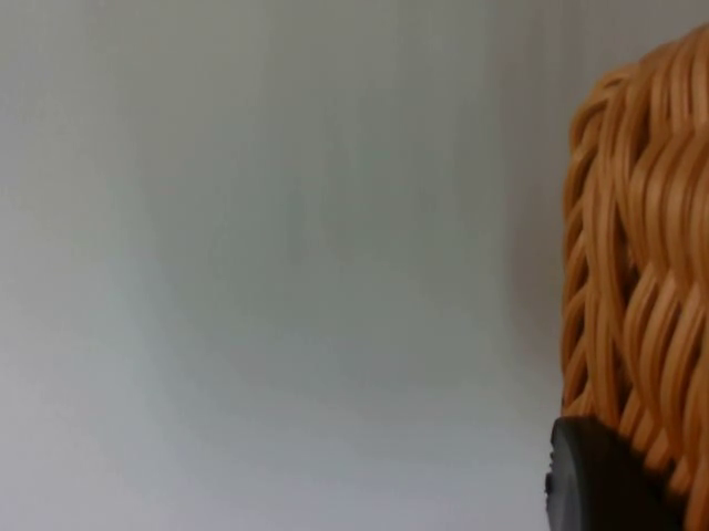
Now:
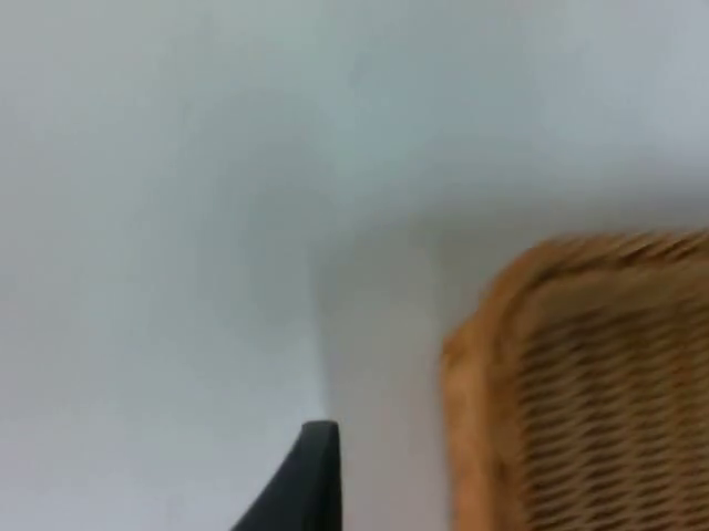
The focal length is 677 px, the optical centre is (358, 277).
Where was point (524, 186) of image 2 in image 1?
out of view
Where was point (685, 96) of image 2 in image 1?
out of view
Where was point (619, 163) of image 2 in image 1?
out of view
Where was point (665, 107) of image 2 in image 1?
out of view
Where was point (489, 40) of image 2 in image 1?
out of view
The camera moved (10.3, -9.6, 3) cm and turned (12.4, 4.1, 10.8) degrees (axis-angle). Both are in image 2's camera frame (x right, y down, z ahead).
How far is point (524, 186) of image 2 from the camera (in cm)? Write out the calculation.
Match in image 1: out of view, so can't triangulate
Depth ≈ 28.3 cm
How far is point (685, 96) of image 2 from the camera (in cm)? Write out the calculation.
Match in image 1: out of view, so can't triangulate
Depth ≈ 31.7 cm
